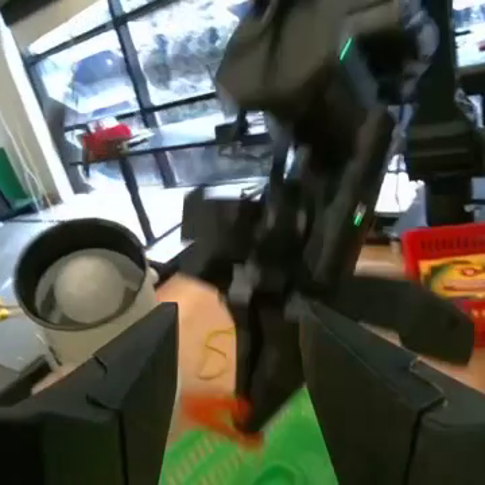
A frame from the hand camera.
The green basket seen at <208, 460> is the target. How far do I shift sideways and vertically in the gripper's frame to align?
Left: 0.1 in, down: 9.0 in.
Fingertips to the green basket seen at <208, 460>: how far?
11.3 in.
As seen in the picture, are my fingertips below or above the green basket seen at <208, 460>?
Above.
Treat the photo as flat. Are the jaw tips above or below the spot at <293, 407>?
Above.
